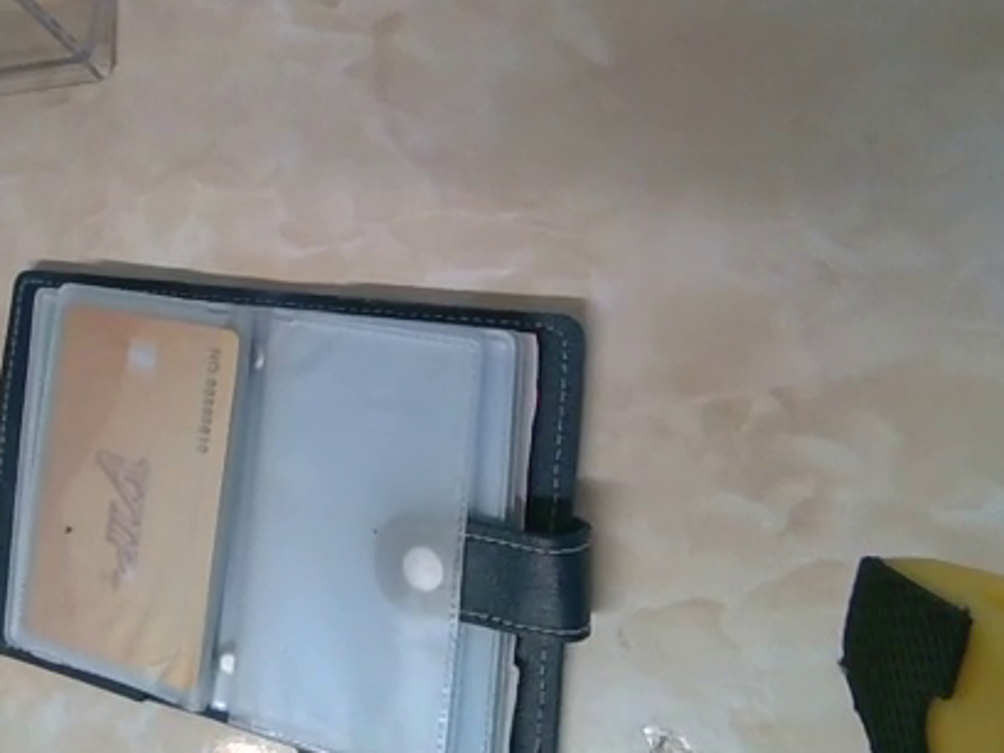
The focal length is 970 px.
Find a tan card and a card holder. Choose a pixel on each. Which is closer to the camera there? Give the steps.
Tan card: at (136, 429), depth ≈ 23.9 cm
Card holder: at (399, 581), depth ≈ 20.7 cm
Compare the depths: 20.7 < 23.9
Answer: card holder
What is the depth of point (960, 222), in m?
0.179
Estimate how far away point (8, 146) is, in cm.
28.2
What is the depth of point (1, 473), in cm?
26.1
